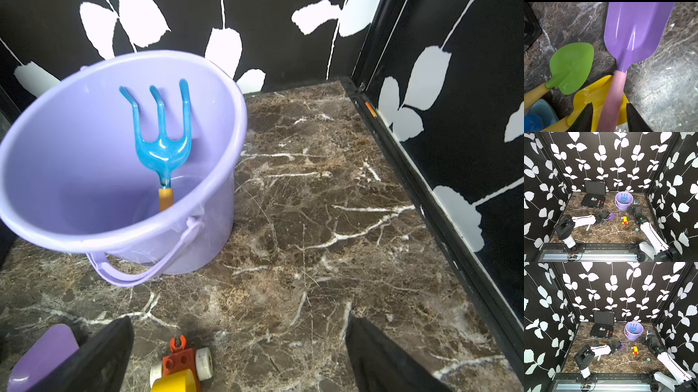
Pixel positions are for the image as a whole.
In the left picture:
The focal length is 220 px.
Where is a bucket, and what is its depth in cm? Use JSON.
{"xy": [27, 224], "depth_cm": 14.8}
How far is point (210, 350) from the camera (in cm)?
26.0
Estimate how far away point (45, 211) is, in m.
0.194
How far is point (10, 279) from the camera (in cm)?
31.8
